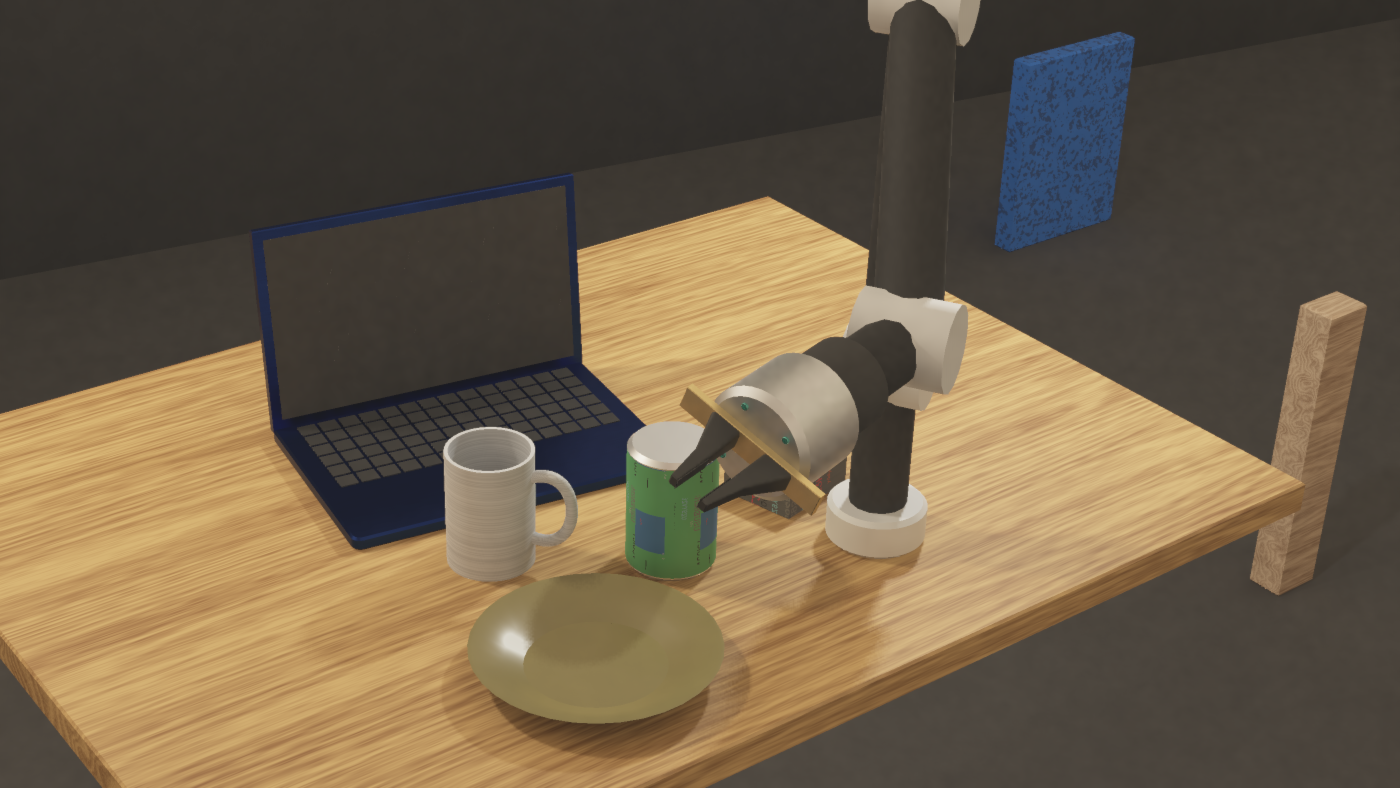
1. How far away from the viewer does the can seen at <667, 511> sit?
1.68 metres
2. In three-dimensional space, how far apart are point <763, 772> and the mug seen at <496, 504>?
1.23 metres
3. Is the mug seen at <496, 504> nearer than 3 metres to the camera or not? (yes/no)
yes
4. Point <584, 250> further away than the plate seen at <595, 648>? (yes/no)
yes
